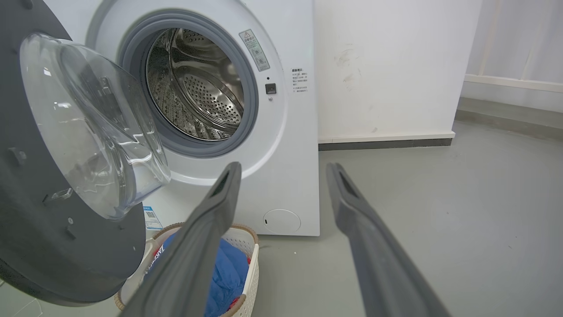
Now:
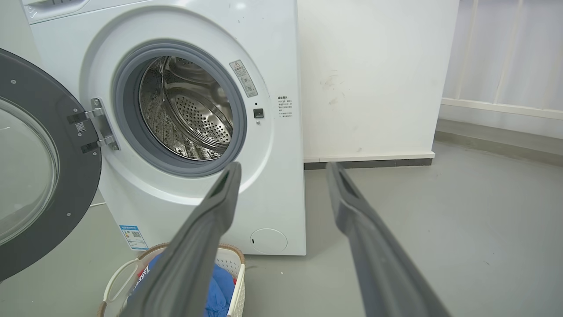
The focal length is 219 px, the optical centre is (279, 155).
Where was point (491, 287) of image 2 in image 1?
[513, 271]
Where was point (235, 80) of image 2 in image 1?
[246, 52]
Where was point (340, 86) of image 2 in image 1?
[355, 61]
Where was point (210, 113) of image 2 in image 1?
[219, 93]
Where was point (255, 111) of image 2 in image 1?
[267, 86]
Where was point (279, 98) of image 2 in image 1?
[293, 71]
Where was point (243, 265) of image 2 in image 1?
[256, 245]
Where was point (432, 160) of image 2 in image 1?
[451, 140]
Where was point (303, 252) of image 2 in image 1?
[317, 233]
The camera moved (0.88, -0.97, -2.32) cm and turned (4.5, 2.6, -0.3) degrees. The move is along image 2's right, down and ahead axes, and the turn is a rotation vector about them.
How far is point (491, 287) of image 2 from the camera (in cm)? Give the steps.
In image 1: (513, 271)
Lens distortion: too large to triangulate
Estimated depth ≈ 55.6 cm
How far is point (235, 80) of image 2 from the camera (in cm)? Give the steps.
In image 1: (246, 52)
Lens distortion: small
With the camera's turn undone = (246, 52) rotated by (-4.5, -2.6, 0.3) degrees = (238, 71)
Parallax in y = 71 - 80 = -9 px, too small to triangulate
Estimated depth ≈ 48.1 cm
